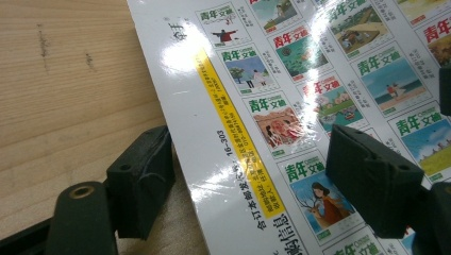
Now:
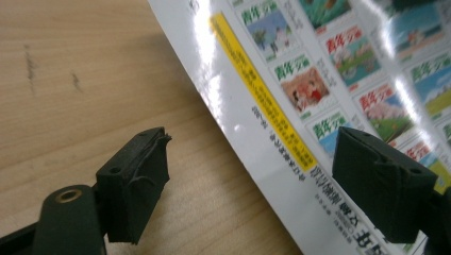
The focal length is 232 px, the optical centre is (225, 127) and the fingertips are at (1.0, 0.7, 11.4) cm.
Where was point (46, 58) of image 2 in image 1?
[59, 37]
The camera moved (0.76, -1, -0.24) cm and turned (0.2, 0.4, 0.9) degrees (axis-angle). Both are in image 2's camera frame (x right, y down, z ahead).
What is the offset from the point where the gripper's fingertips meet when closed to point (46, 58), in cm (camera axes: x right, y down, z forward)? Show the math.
Match in image 1: (59, 37)
Lens distortion: small
Without the rotation = (59, 37) rotated by (-0.2, -0.4, -0.9) degrees = (55, 40)
Shift in y = 40 - 58 = -18 px
Pixels from centre = 40 - 127 = -87 px
Depth = (focal length × move down - pixels from centre × move ahead) / shift = (232 × (-1) - (-87) × (-0.24)) / (-18) = (-232 - 20.88) / (-18) = -252.88 / (-18) = 14.0 cm
Right of the camera ≈ -11.0 cm
Down from the camera ≈ -4.2 cm
Offset = (right, down, depth) - fingertips = (-11.0, -4.2, 14.0) - (1.0, 0.7, 11.4) = (-12.0, -4.9, 2.6) cm
Between the fingers? no
